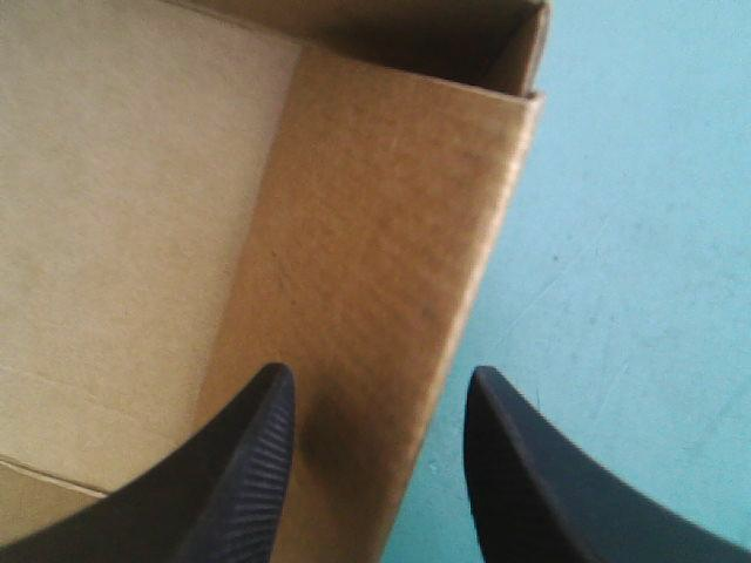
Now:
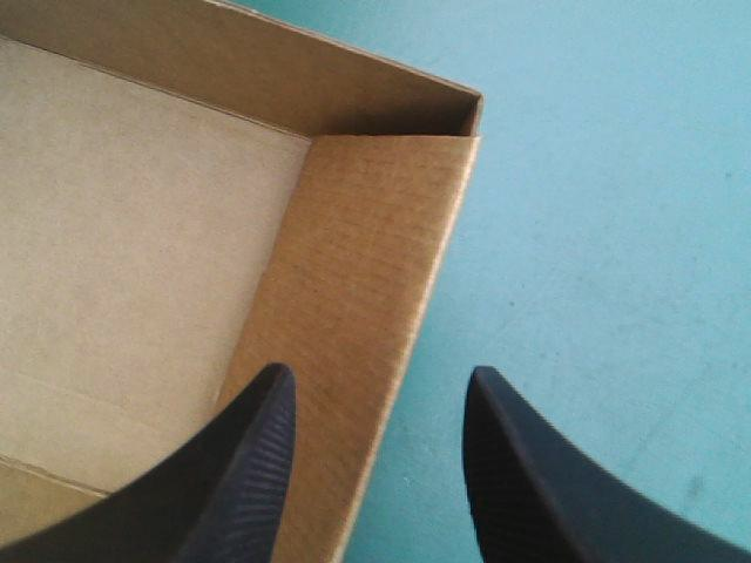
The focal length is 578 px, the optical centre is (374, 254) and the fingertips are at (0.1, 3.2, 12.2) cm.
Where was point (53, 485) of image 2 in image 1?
[25, 476]
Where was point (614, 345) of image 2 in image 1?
[678, 307]
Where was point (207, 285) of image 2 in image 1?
[172, 248]
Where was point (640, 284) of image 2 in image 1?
[711, 232]
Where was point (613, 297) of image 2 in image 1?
[678, 249]
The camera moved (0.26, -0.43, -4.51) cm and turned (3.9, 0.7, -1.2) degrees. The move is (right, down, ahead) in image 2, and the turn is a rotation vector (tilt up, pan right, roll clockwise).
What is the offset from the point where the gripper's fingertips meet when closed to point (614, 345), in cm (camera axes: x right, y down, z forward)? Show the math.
Match in image 1: (678, 307)
Lens distortion: small
Without the rotation = (678, 307) rotated by (-3.9, -0.7, 1.2) degrees = (670, 353)
Disparity in x = 670 - 614 = 56 px
Pixels from centre = 670 - 374 = 296 px
Depth = (focal length · move right - pixels from centre · move ahead) / disparity = (578 · 0.26 - 296 · (-4.51)) / 56 = (150.28 - (-1334.96)) / 56 = 1485.24 / 56 = 26.5 cm
Right of the camera = (x - centre x) · depth / focal length = (614 - 374) · 26.5 / 578 = 11.0 cm
Down from the camera = (y - centre y) · depth / focal length = (345 - 254) · 26.5 / 578 = 4.2 cm
Offset = (right, down, depth) - fingertips = (11.0, 4.2, 26.5) - (0.1, 3.2, 12.2) = (10.9, 1.0, 14.3) cm
Would closing now pinch that exact spot? no
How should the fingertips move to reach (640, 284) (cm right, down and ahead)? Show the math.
Match in image 1: (711, 232)
Lens distortion: small
Without the rotation = (711, 232) rotated by (-3.9, -0.7, 1.2) degrees = (702, 278)
Disparity in x = 702 - 640 = 62 px
Pixels from centre = 702 - 374 = 328 px
Depth = (focal length · move right - pixels from centre · move ahead) / disparity = (578 · 0.26 - 328 · (-4.51)) / 62 = (150.28 - (-1479.28)) / 62 = 1629.56 / 62 = 26.3 cm
Right of the camera = (x - centre x) · depth / focal length = (640 - 374) · 26.3 / 578 = 12.1 cm
Down from the camera = (y - centre y) · depth / focal length = (284 - 254) · 26.3 / 578 = 1.4 cm
Offset = (right, down, depth) - fingertips = (12.1, 1.4, 26.3) - (0.1, 3.2, 12.2) = (12.0, -1.8, 14.1) cm
Would closing now pinch that exact spot? no
